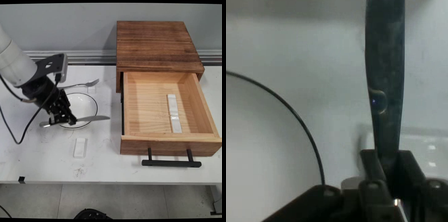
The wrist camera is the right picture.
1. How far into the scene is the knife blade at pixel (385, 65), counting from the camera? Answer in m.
It's roughly 0.171 meters from the lens.
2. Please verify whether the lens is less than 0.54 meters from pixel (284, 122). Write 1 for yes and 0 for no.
1
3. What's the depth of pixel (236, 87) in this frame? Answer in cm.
30.2 centimeters from the camera.
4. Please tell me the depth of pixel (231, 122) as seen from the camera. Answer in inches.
Pixel (231, 122) sits about 12.1 inches away.
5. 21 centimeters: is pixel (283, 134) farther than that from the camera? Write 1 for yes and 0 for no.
1
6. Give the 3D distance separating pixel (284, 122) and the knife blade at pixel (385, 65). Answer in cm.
approx 14.9 centimeters
